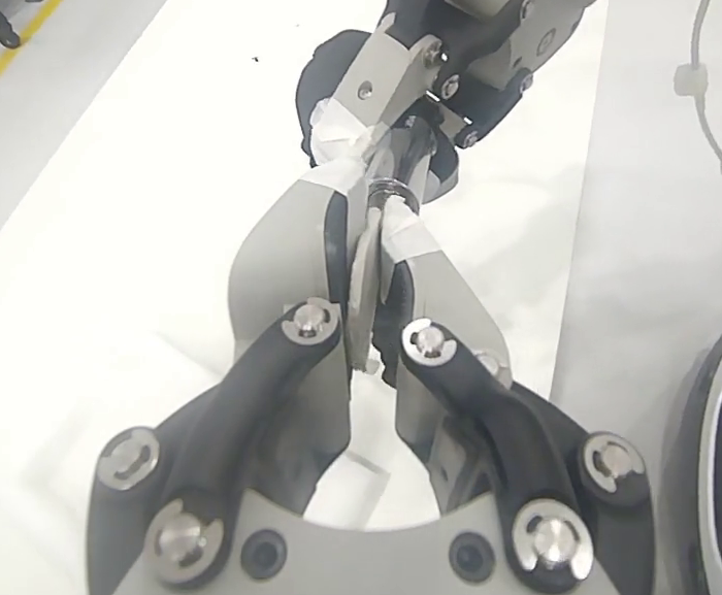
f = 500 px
**Quick one: depth of the key near (368,262)? (in inches) A rough figure will do. Answer in a sentence.**
The estimated depth of the key near (368,262) from the camera is 5 inches.

**So how far away from us is pixel (111,526) in this picture? (in inches) A rough figure will do. Answer in a sentence.**
Along the camera's viewing axis, pixel (111,526) is 3 inches out.

**What is the depth value of pixel (11,146)? (in inches) A rough figure will do. Answer in a sentence.**
The depth of pixel (11,146) is 66 inches.

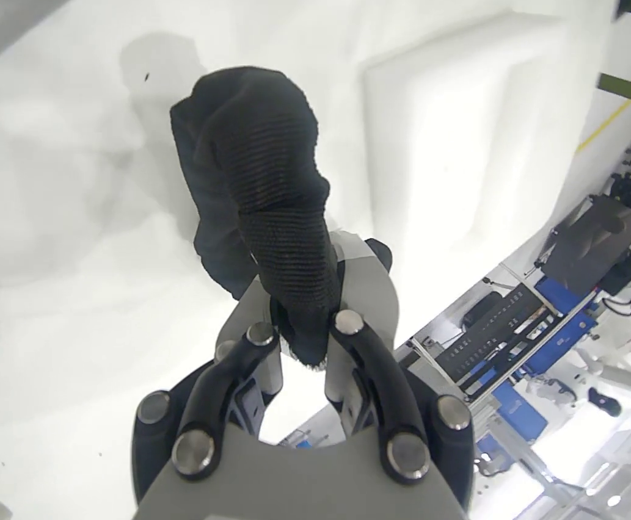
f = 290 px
**Quick one: depth of the tray near (448,129)? (in inches) A rough figure will do. Answer in a sentence.**
The estimated depth of the tray near (448,129) from the camera is 10 inches.

**So how far away from us is pixel (265,10) in this picture? (in inches) A rough figure will do. Answer in a sentence.**
Along the camera's viewing axis, pixel (265,10) is 6 inches out.

**What is the depth value of pixel (115,390)? (in inches) A rough figure will do. Answer in a sentence.**
The depth of pixel (115,390) is 9 inches.

